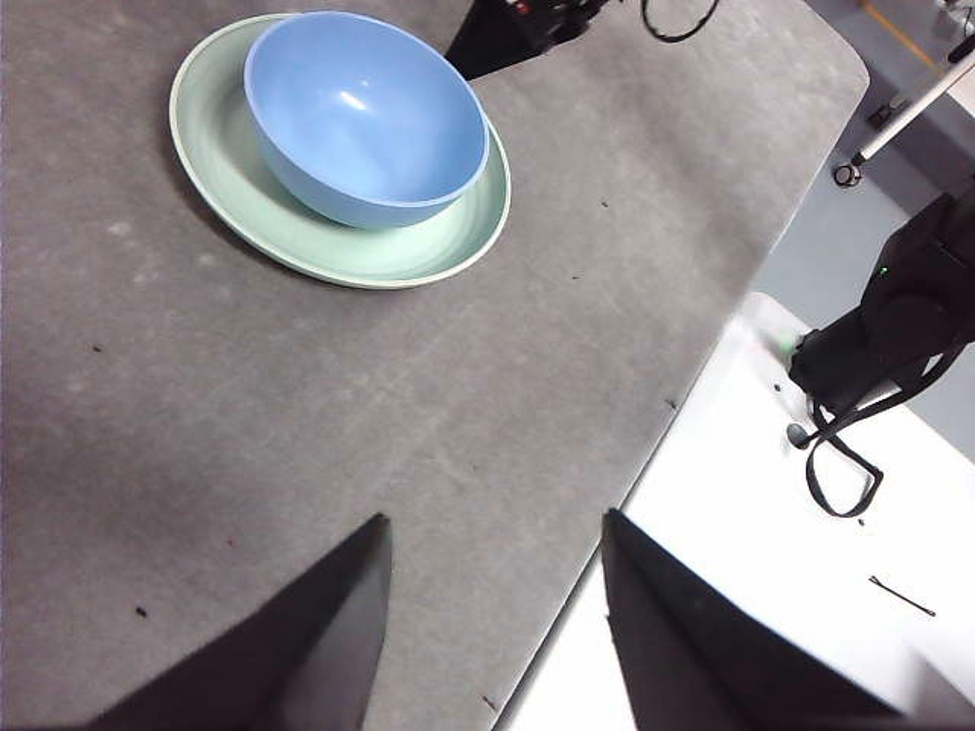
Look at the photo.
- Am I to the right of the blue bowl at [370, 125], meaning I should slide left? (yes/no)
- Yes
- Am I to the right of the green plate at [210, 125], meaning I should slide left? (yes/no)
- Yes
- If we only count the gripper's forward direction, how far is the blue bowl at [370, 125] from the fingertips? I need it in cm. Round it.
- Still 36 centimeters.
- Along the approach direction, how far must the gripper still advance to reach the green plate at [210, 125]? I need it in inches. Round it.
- 12 inches ahead.
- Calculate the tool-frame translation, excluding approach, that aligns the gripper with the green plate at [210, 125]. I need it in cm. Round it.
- You'd move 16 centimeters to the left and 6 centimeters up.
